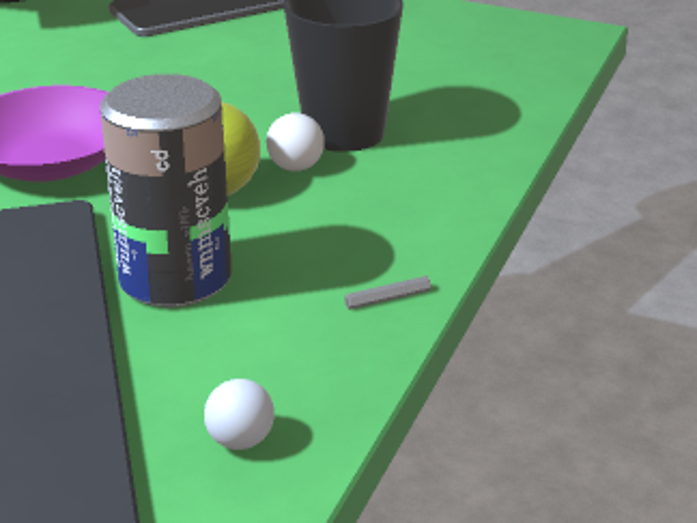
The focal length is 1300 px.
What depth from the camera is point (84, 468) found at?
637 millimetres

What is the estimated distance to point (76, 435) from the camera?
656 mm

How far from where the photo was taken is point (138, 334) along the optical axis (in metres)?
0.746

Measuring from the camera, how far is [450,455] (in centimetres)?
171.7

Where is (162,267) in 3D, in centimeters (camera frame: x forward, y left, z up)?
(74.8, 10.5, -0.3)

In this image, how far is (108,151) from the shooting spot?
725 millimetres

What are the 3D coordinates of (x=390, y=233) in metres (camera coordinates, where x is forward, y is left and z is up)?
(0.834, -0.027, 0.018)

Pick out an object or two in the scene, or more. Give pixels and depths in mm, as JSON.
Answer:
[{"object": "phone", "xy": [198, 5], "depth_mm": 1138}, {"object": "ball", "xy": [239, 414], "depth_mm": 642}]

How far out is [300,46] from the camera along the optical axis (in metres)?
0.886

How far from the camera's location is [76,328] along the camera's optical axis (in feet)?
2.400

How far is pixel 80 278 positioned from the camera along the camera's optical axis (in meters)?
0.772
